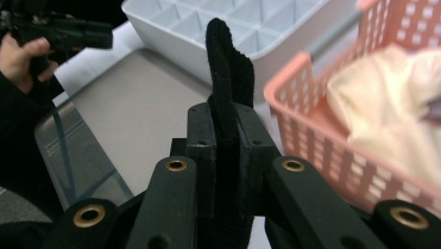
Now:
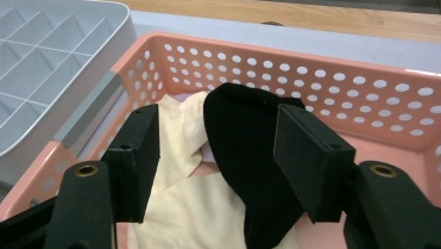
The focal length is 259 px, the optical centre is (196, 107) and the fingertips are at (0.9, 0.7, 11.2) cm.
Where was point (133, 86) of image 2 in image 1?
[366, 28]
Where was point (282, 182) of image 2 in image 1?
out of view
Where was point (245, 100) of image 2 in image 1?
out of view
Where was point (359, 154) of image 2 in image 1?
out of view
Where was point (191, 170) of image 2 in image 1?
[415, 120]
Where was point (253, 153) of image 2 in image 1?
out of view
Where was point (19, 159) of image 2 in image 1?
[268, 64]
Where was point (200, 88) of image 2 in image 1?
[430, 45]
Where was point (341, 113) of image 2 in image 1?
out of view
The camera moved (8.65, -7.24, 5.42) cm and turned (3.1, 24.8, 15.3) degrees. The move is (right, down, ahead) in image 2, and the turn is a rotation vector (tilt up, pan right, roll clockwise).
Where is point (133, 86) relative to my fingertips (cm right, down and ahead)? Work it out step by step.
In image 1: (366, 28)
Lens distortion: small
Without the rotation = (366, 28) rotated by (-3.1, -24.8, -15.3) degrees = (215, 31)
Disparity in x = 215 − 133 = 82 px
Pixels from centre = 215 − 196 = 19 px
Depth = (focal length × move right − pixels from centre × move ahead) ÷ disparity = (259 × 8.65 − 19 × 5.42) ÷ 82 = (2240.35 − 102.98) ÷ 82 = 2137.37 ÷ 82 = 26.1 cm
Right of the camera = (x − centre x) × depth ÷ focal length = (133 − 196) × 26.1 ÷ 259 = -6.3 cm
Down from the camera = (y − centre y) × depth ÷ focal length = (86 − 107) × 26.1 ÷ 259 = -2.1 cm
Offset = (right, down, depth) − fingertips = (-6.3, -2.1, 26.1) − (0.9, 0.7, 11.2) = (-7.2, -2.8, 14.9) cm
Between the fingers? no
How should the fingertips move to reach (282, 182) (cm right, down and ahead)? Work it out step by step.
In image 1: out of view, so can't triangulate
Estimated depth ≈ 17.6 cm
Right of the camera = (x − centre x) × depth ÷ focal length = (282 − 196) × 17.6 ÷ 259 = 5.8 cm
Down from the camera = (y − centre y) × depth ÷ focal length = (182 − 107) × 17.6 ÷ 259 = 5.1 cm
Offset = (right, down, depth) − fingertips = (5.8, 5.1, 17.6) − (0.9, 0.7, 11.2) = (4.9, 4.4, 6.4) cm
Between the fingers? no
